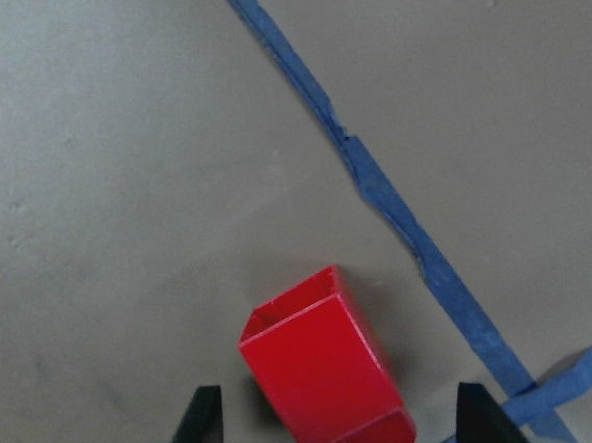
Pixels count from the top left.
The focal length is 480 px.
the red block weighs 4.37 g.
So how far away from us is the red brick located at (321, 371) in this picture in m? Answer: 0.124 m.
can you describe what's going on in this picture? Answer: a bright red, box-like block sits on a plain grey surface, with the dark tips of what look like gripper fingers poking in at the bottom edge on either side of it. a strip of blue tape runs diagonally down to the lower right, where it crosses another piece of blue tape. the image is a bit soft and dim.
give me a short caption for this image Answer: red block on a grey surface near blue tape
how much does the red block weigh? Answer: the red block weighs 4.37 g.
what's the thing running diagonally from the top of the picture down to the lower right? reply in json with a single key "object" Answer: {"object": "strip of blue tape"}
